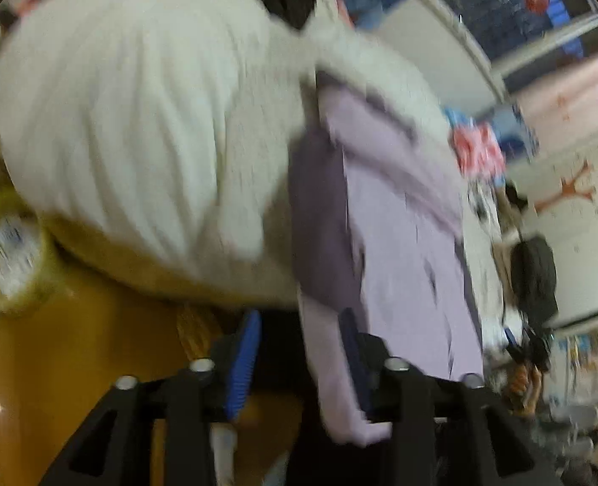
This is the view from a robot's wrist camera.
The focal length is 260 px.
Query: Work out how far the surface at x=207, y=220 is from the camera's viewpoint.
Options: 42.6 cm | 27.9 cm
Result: 27.9 cm
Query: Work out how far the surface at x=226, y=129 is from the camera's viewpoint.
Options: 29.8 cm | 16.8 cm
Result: 29.8 cm
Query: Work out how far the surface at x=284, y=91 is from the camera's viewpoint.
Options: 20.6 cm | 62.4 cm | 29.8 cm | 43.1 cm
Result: 43.1 cm
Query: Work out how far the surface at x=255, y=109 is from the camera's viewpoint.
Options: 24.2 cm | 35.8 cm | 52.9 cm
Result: 35.8 cm
